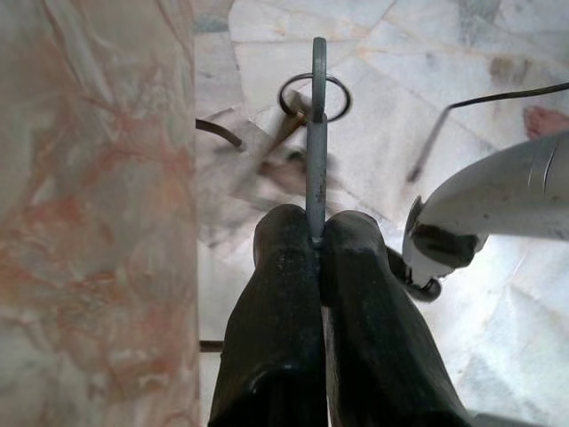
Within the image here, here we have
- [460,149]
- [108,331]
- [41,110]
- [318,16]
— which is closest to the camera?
[41,110]

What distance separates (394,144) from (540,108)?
39.5 cm

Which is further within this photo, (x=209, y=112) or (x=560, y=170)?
(x=209, y=112)

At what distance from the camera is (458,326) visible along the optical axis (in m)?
0.775

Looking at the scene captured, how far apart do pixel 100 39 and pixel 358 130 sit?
2.125 ft

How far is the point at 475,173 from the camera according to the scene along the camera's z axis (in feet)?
1.215

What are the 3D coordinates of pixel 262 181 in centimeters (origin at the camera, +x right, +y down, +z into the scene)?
(-5.5, -7.8, 86.9)

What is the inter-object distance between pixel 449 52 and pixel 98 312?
101.3 cm

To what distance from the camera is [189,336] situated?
1.730 feet

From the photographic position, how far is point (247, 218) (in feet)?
2.786

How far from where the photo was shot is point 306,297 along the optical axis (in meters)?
0.063

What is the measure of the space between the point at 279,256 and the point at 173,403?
46.7 centimetres

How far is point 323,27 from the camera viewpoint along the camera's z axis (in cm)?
97.0

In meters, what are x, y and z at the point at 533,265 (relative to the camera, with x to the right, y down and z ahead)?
(0.566, 0.116, 0.807)

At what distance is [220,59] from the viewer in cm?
95.4

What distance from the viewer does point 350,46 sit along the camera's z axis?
954mm

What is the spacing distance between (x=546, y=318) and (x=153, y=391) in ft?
2.672

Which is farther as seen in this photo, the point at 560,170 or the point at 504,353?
the point at 504,353

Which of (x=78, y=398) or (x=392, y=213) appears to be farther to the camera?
(x=392, y=213)

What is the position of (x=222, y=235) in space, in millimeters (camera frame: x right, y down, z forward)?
(-147, 49, 842)

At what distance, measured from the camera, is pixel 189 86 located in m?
0.644

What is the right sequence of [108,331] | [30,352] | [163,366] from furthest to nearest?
[163,366] > [108,331] > [30,352]

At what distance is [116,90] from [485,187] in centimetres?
39.5
